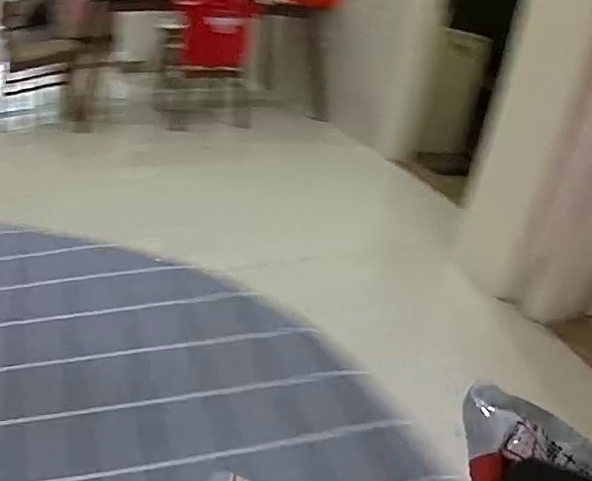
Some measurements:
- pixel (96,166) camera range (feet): 7.5
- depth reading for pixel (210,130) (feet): 9.4
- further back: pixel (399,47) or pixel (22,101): pixel (22,101)
